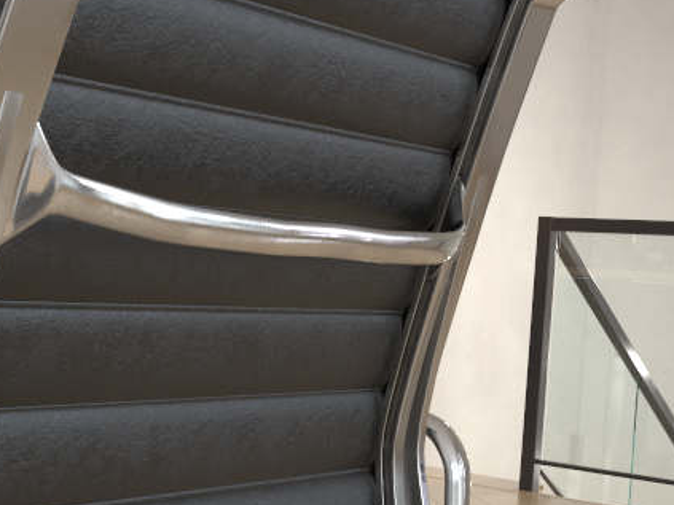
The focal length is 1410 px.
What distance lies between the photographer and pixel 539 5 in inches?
37.2

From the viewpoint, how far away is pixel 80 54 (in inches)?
26.3

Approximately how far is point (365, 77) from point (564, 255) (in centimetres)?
442

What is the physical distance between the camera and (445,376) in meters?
6.57

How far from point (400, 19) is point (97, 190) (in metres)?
0.28

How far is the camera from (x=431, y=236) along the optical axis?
86 cm

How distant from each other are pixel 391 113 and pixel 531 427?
4430 millimetres

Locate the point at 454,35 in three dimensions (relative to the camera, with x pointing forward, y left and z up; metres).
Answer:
(0.91, -0.07, 0.14)

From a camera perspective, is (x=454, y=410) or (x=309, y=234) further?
(x=454, y=410)

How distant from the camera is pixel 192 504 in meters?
0.84

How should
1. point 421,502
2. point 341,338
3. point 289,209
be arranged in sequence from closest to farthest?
1. point 289,209
2. point 341,338
3. point 421,502

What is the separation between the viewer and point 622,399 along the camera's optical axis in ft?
16.5

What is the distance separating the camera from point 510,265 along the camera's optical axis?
703cm

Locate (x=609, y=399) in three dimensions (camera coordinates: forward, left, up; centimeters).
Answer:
(507, -95, -52)

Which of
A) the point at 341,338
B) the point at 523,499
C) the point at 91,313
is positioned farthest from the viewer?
the point at 523,499

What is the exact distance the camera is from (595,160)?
7.74m

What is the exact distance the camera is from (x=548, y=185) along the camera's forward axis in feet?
24.0

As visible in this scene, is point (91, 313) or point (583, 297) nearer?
point (91, 313)

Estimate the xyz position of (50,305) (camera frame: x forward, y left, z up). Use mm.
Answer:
(715, 147, -27)

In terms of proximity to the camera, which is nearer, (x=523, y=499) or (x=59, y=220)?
(x=59, y=220)

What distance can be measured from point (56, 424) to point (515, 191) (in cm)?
638

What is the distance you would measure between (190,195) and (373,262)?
0.12 m

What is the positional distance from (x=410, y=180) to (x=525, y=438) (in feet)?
14.4
